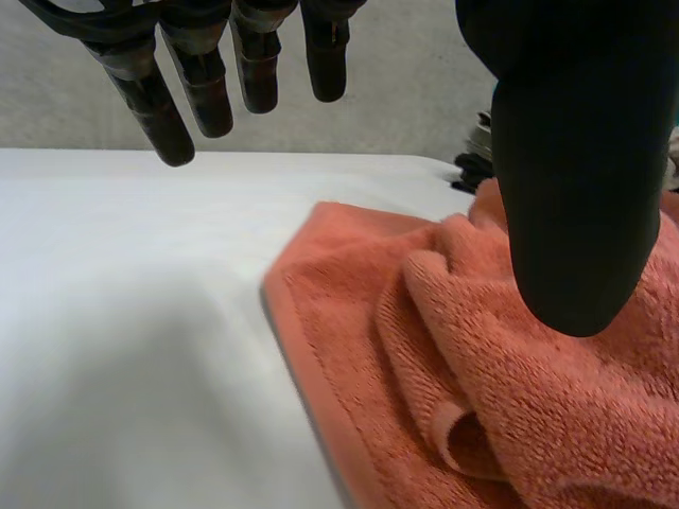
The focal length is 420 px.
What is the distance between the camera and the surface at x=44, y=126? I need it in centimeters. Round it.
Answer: approx. 55 cm
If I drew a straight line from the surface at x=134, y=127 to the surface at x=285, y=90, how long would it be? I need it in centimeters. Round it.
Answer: approx. 26 cm
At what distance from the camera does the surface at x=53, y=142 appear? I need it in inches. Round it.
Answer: approx. 22 in
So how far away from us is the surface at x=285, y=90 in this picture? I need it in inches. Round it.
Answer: approx. 28 in
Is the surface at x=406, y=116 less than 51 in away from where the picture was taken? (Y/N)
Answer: Y
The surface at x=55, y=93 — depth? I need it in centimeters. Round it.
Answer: approx. 54 cm
